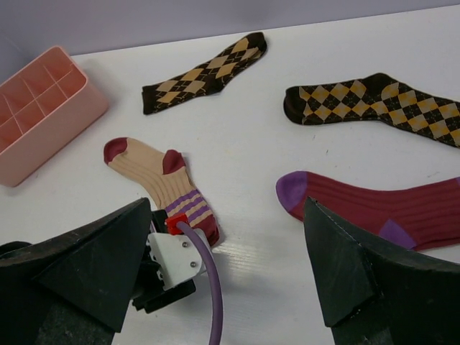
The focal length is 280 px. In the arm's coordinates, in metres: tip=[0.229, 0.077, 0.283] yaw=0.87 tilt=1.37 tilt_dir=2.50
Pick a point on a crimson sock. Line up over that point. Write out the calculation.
Crimson sock: at (417, 218)
Where the gripper would land: (290, 276)
Error right in the image ≈ 0.174 m
Error up in the image ≈ 0.065 m
Image right, in the arm's axes = (cos(yaw), sin(yaw)) = (cos(0.87), sin(0.87)) = (0.645, 0.764)
Image up, in the arm's axes = (-sin(yaw), cos(yaw)) = (-0.764, 0.645)
Move = error right × image right + error up × image up = 0.174 × (0.645, 0.764) + 0.065 × (-0.764, 0.645) = (0.063, 0.175) m
New position = tip + move = (0.229, 0.077) + (0.063, 0.175) = (0.292, 0.252) m
Distance to move = √(0.063² + 0.175²) = 0.186 m
Lined up before the move (within 0.02 m)? 0.186 ≥ 0.02, so no
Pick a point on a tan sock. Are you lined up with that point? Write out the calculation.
Tan sock: at (160, 172)
Where the gripper would land: (290, 276)
Error right in the image ≈ -0.222 m
Error up in the image ≈ 0.189 m
Image right, in the arm's axes = (cos(yaw), sin(yaw)) = (cos(0.87), sin(0.87)) = (0.645, 0.764)
Image up, in the arm's axes = (-sin(yaw), cos(yaw)) = (-0.764, 0.645)
Move = error right × image right + error up × image up = -0.222 × (0.645, 0.764) + 0.189 × (-0.764, 0.645) = (-0.288, -0.048) m
New position = tip + move = (0.229, 0.077) + (-0.288, -0.048) = (-0.059, 0.029) m
Distance to move = √((-0.288)² + (-0.048)²) = 0.292 m
Lined up (within 0.02 m)? 0.292 ≥ 0.02, so no
